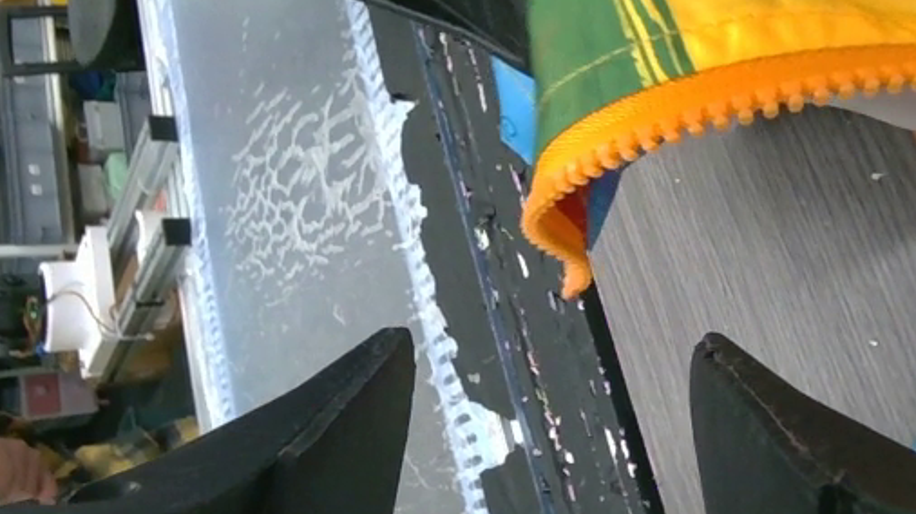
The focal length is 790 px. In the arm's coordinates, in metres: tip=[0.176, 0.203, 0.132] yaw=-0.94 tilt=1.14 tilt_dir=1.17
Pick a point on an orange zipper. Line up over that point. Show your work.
Orange zipper: pixel (739, 91)
Going straight down, the gripper lands at: (867, 318)
Gap right in the image ≈ 0.045 m, ignoring height (the point only appears left of the landing spot because of the viewpoint)
Gap up in the image ≈ 0.041 m
Image right, in the arm's axes = (cos(yaw), sin(yaw)) = (cos(-0.94), sin(-0.94)) = (0.590, -0.808)
Image up, in the arm's axes = (-sin(yaw), cos(yaw)) = (0.808, 0.590)
Move = gap right * image right + gap up * image up = 0.045 * (0.590, -0.808) + 0.041 * (0.808, 0.590) = (0.060, -0.012) m
New position = tip + move = (0.176, 0.203) + (0.060, -0.012) = (0.236, 0.191) m
Length of the move = sqrt(0.060^2 + (-0.012)^2) = 0.061 m
Already lined up (within 0.02 m)? 0.061 >= 0.02, so no
